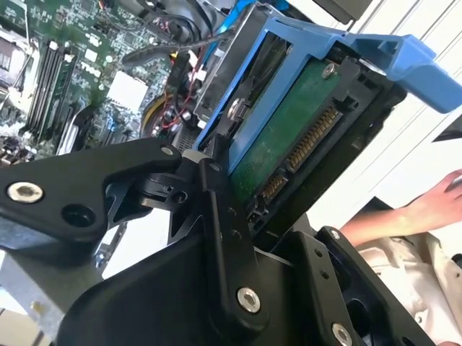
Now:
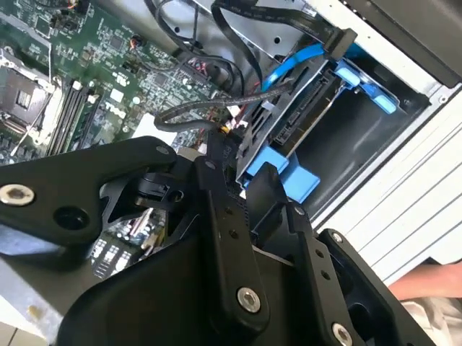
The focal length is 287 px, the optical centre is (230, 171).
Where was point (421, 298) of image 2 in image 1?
[378, 240]
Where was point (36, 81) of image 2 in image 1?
[14, 42]
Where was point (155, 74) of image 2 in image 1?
[124, 34]
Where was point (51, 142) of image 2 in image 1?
[33, 102]
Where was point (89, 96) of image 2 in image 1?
[66, 56]
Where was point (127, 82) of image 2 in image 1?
[99, 42]
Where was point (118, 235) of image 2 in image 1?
hidden
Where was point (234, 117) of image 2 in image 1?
[194, 68]
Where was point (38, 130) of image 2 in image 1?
[20, 91]
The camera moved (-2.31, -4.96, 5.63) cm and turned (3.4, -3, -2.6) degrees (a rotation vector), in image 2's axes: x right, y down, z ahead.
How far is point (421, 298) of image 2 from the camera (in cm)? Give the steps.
Match in image 1: (378, 240)
Lens distortion: small
Corrected for the turn = (378, 240) rotated by (-3.4, 3, 2.6) degrees = (396, 268)
Disparity in y = 268 - 298 = -30 px
Pixels from centre = 268 - 171 = 97 px
Depth = (focal length × move down - pixels from centre × move ahead) / disparity = (287 × (-4.96) - 97 × 5.63) / (-30) = (-1423.52 - 546.11) / (-30) = -1969.63 / (-30) = 65.7 cm
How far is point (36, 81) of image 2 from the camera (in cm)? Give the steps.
Match in image 1: (14, 42)
Lens distortion: small
Corrected for the turn = (14, 42) rotated by (-3.4, 3, 2.6) degrees = (47, 57)
Disparity in y = 57 - 81 = -24 px
Pixels from centre = 57 - 171 = -114 px
Depth = (focal length × move down - pixels from centre × move ahead) / disparity = (287 × (-4.96) - (-114) × 5.63) / (-24) = (-1423.52 - (-641.82)) / (-24) = -781.7 / (-24) = 32.6 cm
